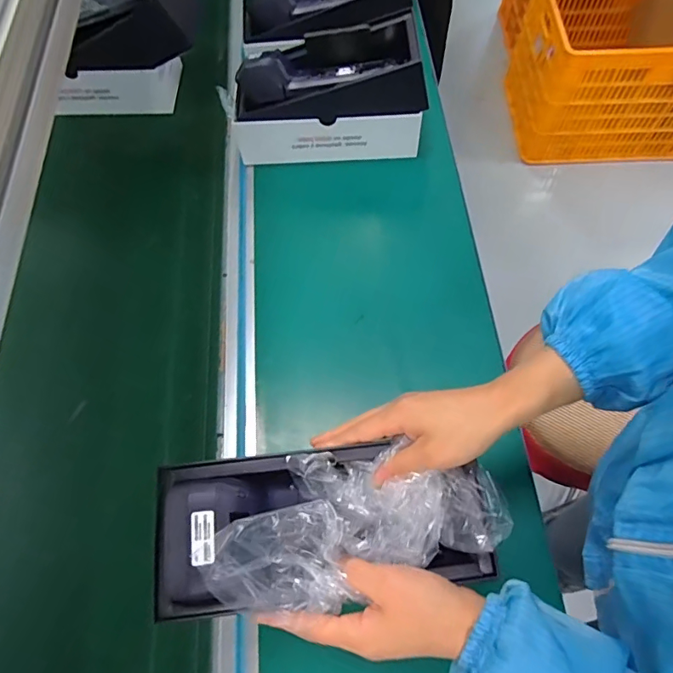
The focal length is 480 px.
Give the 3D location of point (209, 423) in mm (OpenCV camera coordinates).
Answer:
(-153, 106, 577)

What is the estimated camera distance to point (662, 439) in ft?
0.936

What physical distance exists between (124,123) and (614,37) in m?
1.752

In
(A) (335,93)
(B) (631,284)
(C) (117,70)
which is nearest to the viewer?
(B) (631,284)

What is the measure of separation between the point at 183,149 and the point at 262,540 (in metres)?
0.623

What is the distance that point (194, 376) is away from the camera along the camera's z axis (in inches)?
23.52

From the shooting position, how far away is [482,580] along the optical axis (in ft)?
1.139

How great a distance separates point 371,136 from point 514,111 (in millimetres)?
1272

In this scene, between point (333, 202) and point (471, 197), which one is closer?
point (333, 202)

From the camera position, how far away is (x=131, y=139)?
76.9cm

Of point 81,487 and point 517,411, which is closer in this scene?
point 517,411

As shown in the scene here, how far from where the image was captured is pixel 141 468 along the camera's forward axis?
542 millimetres

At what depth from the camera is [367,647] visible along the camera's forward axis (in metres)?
0.315

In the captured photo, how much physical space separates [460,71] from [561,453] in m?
1.542

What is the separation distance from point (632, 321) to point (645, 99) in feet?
5.082

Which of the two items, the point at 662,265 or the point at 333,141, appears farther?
the point at 333,141

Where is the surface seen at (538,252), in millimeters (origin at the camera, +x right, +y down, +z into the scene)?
(714, -294, 1674)

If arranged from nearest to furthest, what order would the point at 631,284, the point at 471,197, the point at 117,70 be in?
the point at 631,284 → the point at 117,70 → the point at 471,197

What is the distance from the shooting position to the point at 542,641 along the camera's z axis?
27.6 centimetres

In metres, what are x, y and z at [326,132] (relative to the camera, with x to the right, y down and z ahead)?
(-0.014, -0.284, 0.677)

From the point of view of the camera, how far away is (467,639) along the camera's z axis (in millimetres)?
301

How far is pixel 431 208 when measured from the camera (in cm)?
78.6
